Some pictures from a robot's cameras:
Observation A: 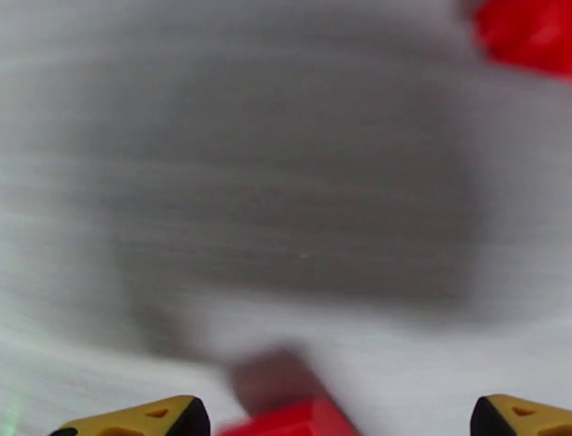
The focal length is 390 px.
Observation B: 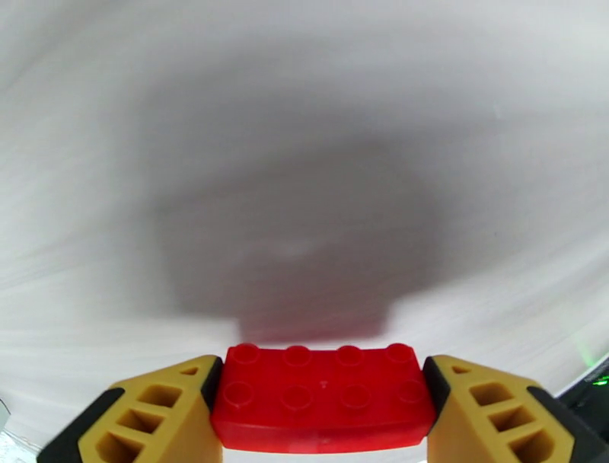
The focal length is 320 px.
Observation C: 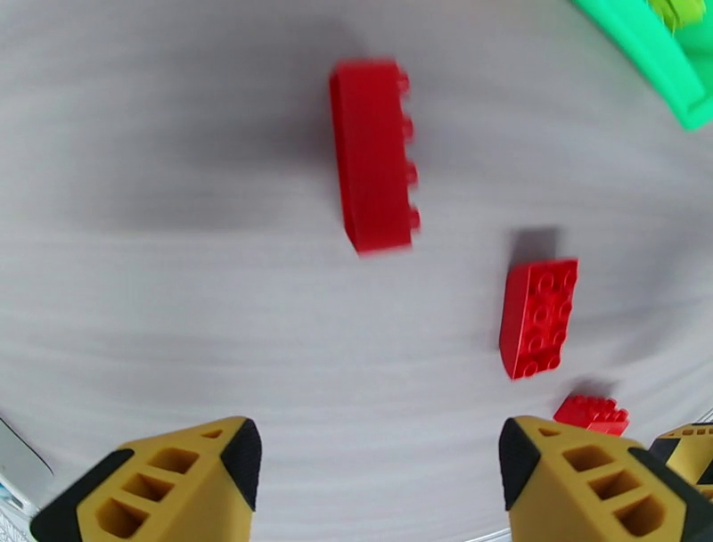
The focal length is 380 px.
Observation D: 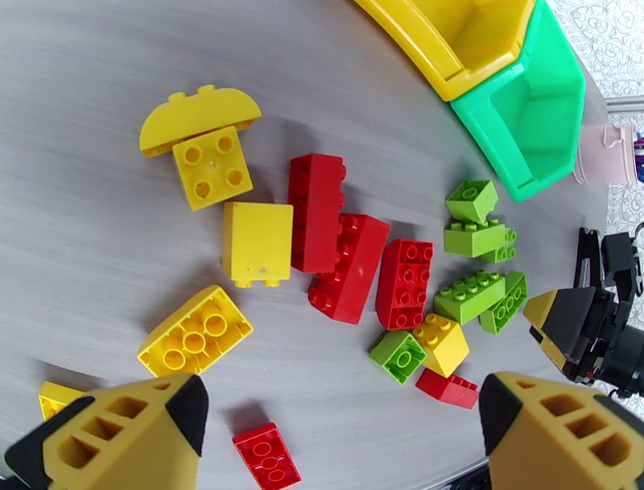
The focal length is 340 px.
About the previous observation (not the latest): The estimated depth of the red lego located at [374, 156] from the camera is 11.3cm.
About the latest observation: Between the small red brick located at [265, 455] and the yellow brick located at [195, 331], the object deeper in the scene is the small red brick.
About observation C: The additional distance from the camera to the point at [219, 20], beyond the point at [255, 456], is 2.5cm.
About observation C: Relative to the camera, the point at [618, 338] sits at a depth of 21.7cm.
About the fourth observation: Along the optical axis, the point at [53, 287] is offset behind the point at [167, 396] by 6.7cm.
